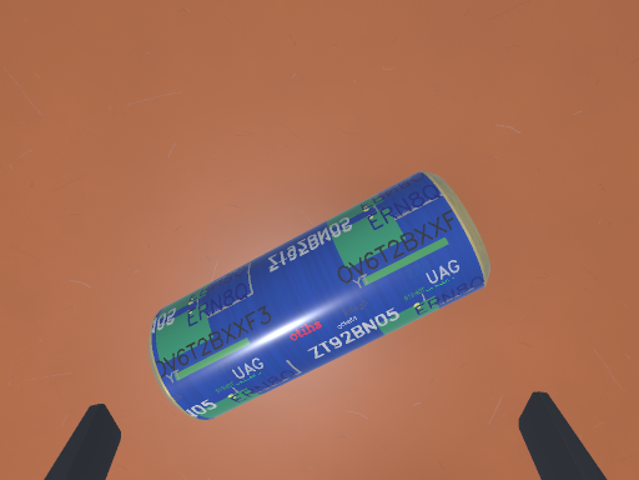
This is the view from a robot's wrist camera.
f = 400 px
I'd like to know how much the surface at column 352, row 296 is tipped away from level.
0 deg
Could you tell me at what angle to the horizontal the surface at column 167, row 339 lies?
38 deg
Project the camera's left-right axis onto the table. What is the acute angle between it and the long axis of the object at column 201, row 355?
28 deg
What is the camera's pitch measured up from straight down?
9 deg
